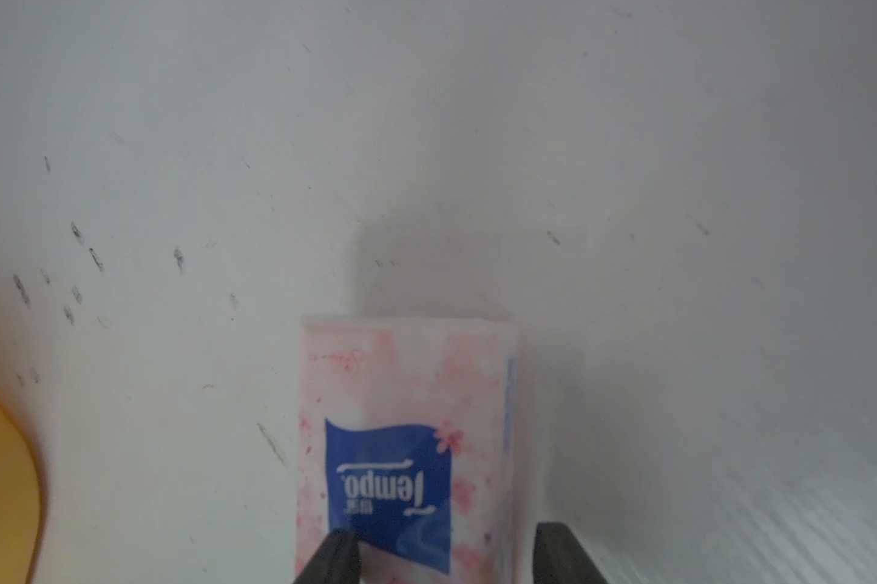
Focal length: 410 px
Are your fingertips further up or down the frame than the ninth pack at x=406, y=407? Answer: In the frame, the fingertips appear further down.
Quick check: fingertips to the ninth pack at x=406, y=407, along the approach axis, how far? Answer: The ninth pack at x=406, y=407 is 6 mm ahead.
